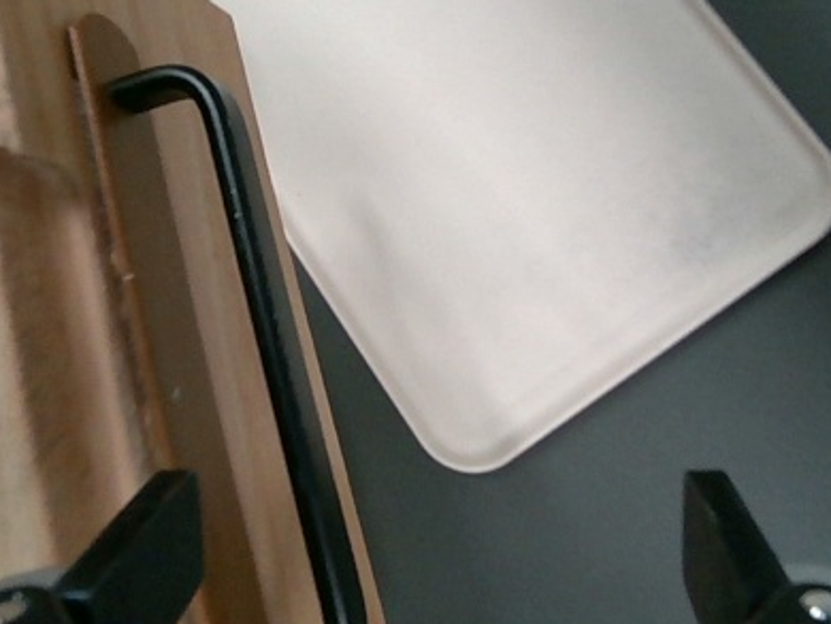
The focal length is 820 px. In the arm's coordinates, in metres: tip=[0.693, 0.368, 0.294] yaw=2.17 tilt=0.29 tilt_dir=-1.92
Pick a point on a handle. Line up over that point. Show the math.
Handle: at (145, 90)
Spot straight below the gripper: (566, 354)
Gap right in the picture ≈ -0.077 m
Gap up in the picture ≈ 0.088 m
Picture right, in the arm's axes = (cos(yaw), sin(yaw)) = (cos(2.17), sin(2.17)) = (-0.564, 0.826)
Picture up, in the arm's axes = (-sin(yaw), cos(yaw)) = (-0.826, -0.564)
Move = gap right * picture right + gap up * picture up = -0.077 * (-0.564, 0.826) + 0.088 * (-0.826, -0.564) = (-0.029, -0.113) m
Target = tip + move = (0.693, 0.368) + (-0.029, -0.113) = (0.664, 0.255) m
Distance to move = sqrt((-0.029)^2 + (-0.113)^2) = 0.117 m
Lined up to begin with (within 0.02 m)? 0.117 >= 0.02, so no
